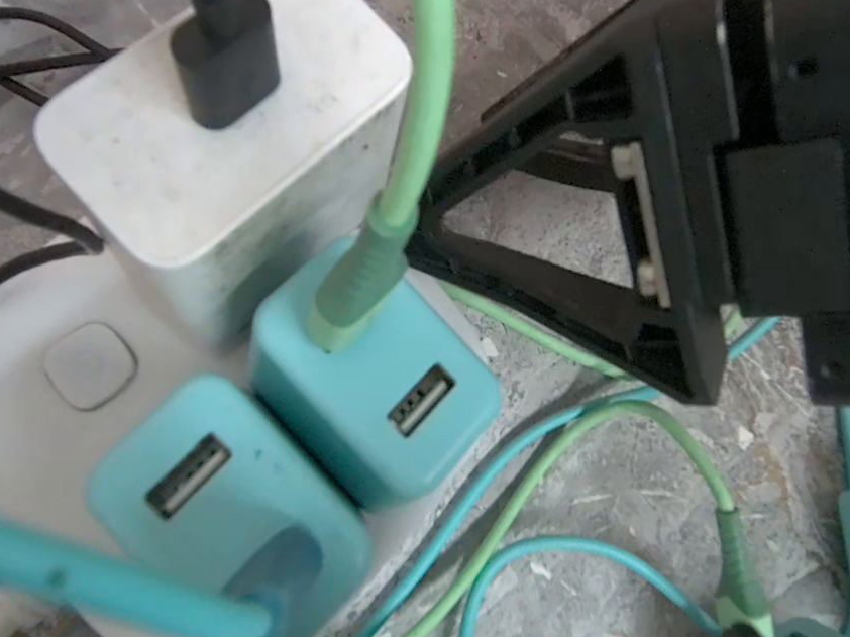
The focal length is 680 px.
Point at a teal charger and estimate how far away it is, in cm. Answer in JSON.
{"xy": [209, 495], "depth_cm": 10.1}
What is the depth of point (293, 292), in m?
0.110
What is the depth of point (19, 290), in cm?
14.3
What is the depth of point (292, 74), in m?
0.109
